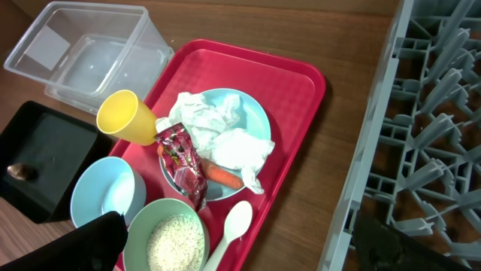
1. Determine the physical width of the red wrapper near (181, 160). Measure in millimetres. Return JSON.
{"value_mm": 47}
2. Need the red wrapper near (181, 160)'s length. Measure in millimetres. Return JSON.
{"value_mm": 121}
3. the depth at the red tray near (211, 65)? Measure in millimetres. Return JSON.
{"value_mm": 464}
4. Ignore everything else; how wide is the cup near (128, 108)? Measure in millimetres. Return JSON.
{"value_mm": 90}
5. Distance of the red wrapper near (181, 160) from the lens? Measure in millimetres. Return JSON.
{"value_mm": 358}
